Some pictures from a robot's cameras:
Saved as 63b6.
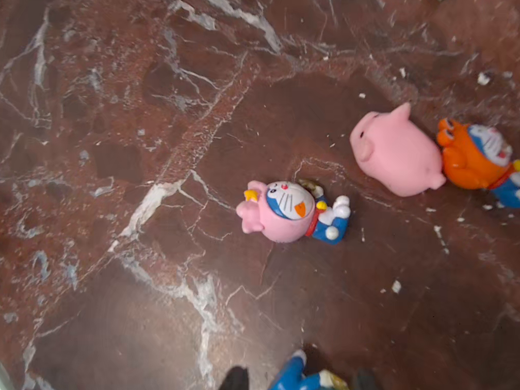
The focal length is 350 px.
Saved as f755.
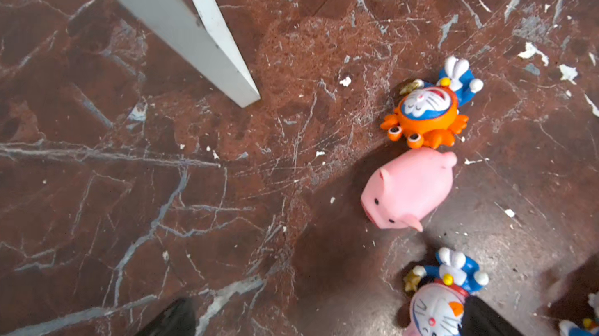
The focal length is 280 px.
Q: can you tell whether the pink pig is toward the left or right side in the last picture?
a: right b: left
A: a
